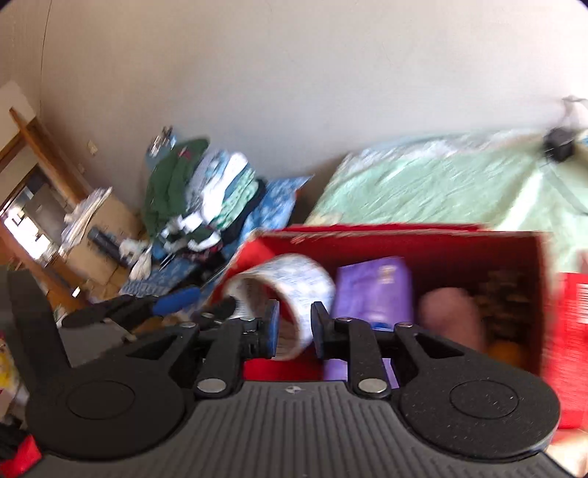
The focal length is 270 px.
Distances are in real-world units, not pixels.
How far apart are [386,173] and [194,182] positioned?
378mm

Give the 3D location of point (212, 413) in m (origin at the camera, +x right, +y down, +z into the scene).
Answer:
(-0.017, 0.037, 0.047)

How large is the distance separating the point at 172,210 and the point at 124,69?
0.677 meters

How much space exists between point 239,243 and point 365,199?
0.269 m

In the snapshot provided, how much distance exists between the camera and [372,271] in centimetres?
22.9

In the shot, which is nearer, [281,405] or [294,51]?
[281,405]

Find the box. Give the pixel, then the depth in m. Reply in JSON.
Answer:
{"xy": [515, 254], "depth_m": 0.154}

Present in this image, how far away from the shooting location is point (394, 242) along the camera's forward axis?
0.709 ft

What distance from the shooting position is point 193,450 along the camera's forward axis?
0.036m

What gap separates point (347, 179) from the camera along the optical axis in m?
0.526

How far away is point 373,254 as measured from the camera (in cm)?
23.7

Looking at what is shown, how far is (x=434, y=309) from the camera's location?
18.2 cm

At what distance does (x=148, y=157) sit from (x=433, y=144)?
3.257 feet

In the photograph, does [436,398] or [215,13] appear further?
[215,13]

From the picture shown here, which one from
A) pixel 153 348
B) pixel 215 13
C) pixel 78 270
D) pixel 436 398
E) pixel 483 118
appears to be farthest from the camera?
pixel 78 270

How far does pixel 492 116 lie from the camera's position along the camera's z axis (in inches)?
14.90

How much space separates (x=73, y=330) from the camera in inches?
5.88

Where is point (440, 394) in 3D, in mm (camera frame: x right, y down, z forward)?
(34, 36, 49)
